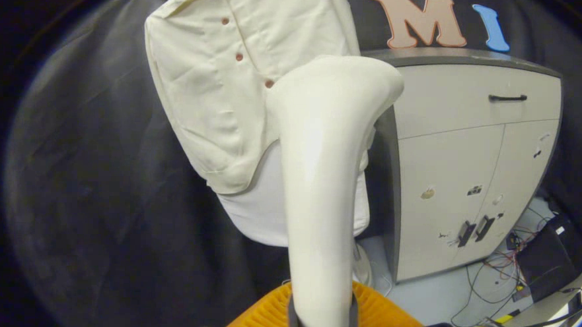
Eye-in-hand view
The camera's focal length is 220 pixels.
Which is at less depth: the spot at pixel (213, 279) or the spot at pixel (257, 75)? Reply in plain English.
The nearer one is the spot at pixel (257, 75).
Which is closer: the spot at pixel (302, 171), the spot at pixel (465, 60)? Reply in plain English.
I'd say the spot at pixel (302, 171).
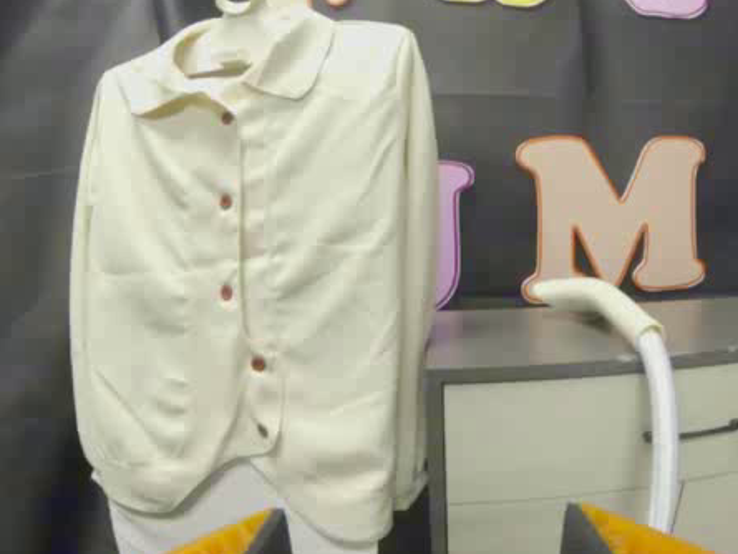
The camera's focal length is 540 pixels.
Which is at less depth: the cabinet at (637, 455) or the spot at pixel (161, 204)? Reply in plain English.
The nearer one is the cabinet at (637, 455).
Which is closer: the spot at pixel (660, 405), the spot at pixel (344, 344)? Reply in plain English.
I'd say the spot at pixel (660, 405).
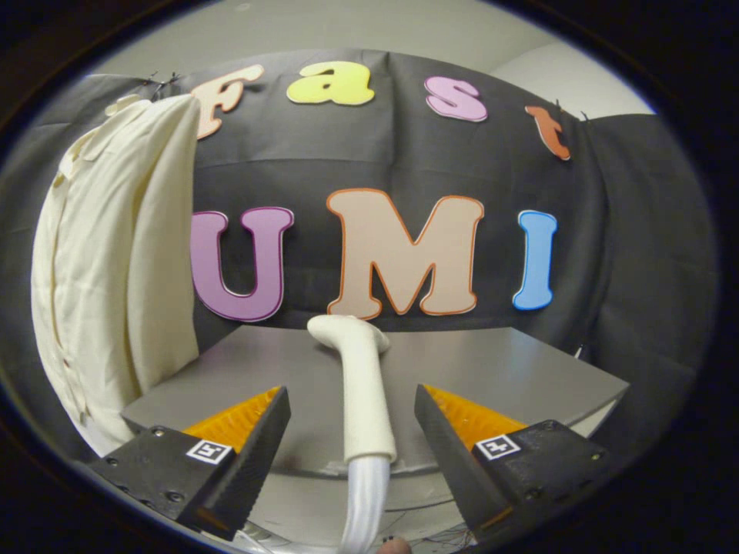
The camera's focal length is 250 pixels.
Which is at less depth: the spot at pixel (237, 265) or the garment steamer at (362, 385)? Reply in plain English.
The nearer one is the garment steamer at (362, 385).
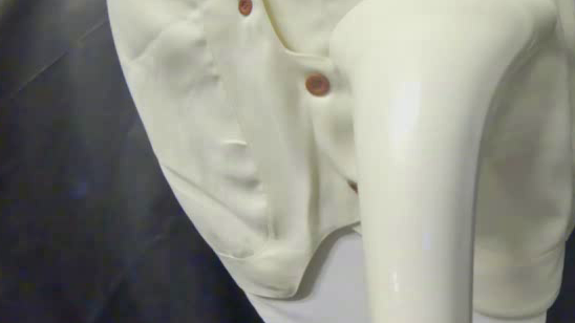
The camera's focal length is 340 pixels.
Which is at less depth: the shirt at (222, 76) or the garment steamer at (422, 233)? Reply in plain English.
The nearer one is the garment steamer.
